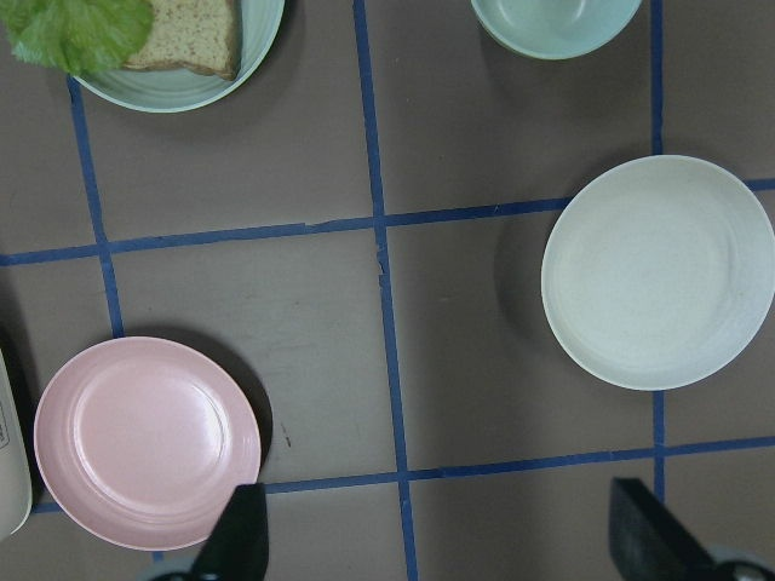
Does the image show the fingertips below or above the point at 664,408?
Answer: Below
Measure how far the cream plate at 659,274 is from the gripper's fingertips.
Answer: About 40.6 centimetres
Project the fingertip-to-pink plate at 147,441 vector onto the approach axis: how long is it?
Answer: About 35.6 centimetres
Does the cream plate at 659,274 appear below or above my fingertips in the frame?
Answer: Above
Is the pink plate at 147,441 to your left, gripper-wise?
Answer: Yep
